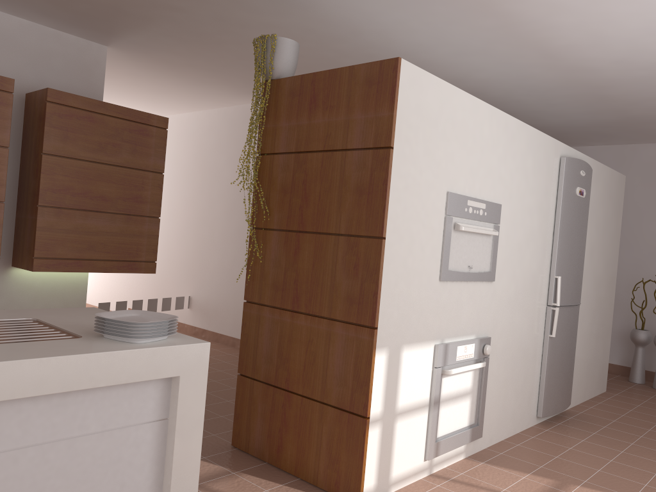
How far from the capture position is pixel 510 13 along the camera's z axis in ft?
10.2

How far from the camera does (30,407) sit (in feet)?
4.93

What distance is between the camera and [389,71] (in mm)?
2527

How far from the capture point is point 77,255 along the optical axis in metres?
3.91

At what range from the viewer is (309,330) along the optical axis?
2.77 meters

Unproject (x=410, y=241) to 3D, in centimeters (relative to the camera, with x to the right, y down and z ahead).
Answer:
(39, -2, 267)

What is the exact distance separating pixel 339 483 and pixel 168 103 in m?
4.76

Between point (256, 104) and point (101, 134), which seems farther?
point (101, 134)

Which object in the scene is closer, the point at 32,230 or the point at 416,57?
the point at 32,230

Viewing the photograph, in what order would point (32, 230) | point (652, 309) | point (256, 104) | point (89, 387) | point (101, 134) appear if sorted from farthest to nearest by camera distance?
1. point (652, 309)
2. point (101, 134)
3. point (32, 230)
4. point (256, 104)
5. point (89, 387)

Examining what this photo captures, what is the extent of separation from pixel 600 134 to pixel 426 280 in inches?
159

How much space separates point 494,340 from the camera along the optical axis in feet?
11.2

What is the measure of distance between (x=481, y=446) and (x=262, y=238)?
180cm

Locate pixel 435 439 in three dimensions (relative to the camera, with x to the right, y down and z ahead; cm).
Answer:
(55, 99, 293)

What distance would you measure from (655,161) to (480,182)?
3.93m

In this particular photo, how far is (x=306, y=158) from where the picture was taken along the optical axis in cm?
284

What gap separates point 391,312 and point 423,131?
0.86 meters

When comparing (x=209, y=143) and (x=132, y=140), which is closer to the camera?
(x=132, y=140)

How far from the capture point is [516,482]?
2.95 meters

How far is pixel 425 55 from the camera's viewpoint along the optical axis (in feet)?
12.8

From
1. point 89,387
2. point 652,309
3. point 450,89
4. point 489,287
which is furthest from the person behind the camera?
point 652,309

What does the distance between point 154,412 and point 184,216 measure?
16.1 ft

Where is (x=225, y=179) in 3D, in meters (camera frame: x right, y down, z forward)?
(-1.09, -0.71, 6.03)
